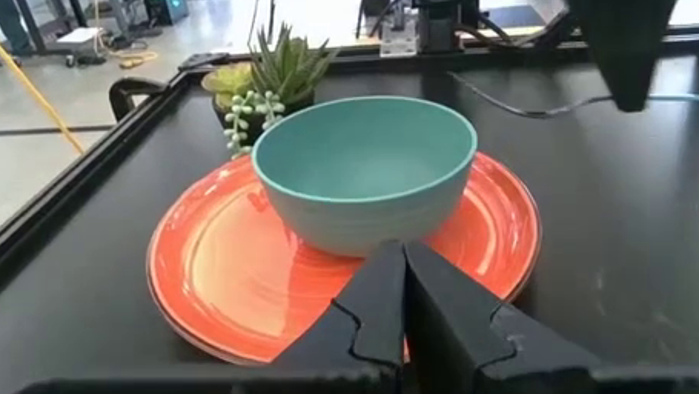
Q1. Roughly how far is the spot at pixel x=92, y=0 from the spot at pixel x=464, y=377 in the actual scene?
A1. ~4.837 m

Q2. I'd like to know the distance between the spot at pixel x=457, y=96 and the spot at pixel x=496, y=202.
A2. ~0.255 m

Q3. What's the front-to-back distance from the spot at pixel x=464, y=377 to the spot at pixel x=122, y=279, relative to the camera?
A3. ~0.307 m

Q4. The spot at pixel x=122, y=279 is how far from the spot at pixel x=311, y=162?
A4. ~0.164 m

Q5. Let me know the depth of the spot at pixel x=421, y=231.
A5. ~0.303 m

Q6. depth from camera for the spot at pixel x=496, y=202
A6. ~0.361 m

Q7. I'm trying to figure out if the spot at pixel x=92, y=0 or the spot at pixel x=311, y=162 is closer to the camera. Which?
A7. The spot at pixel x=311, y=162

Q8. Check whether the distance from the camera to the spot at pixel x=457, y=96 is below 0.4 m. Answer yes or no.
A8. No

